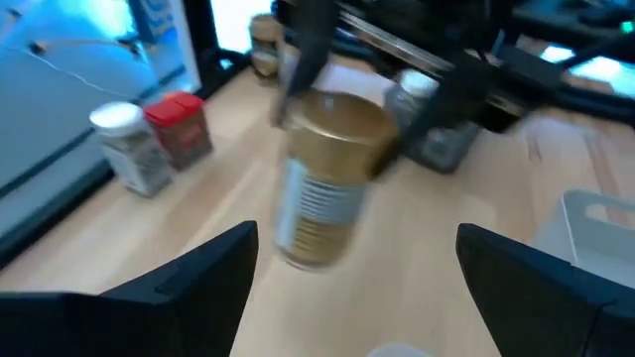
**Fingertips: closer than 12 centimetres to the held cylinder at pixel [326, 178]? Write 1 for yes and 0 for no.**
1

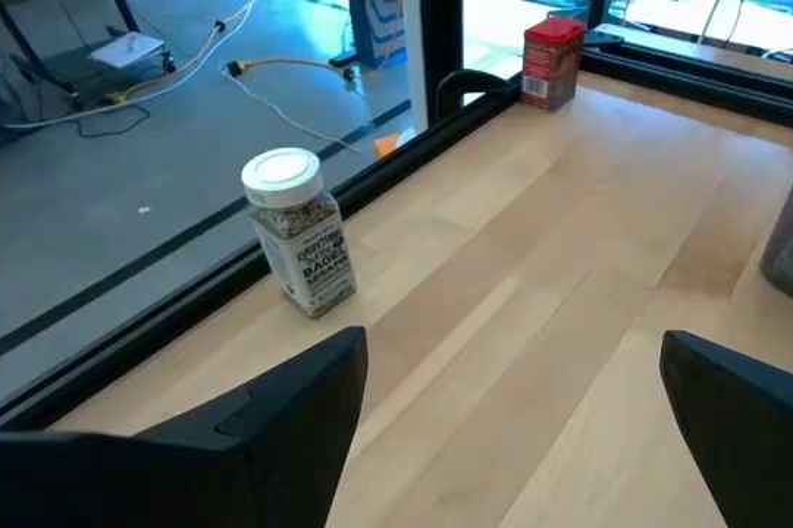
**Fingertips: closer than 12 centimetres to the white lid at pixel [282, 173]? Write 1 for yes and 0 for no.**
0

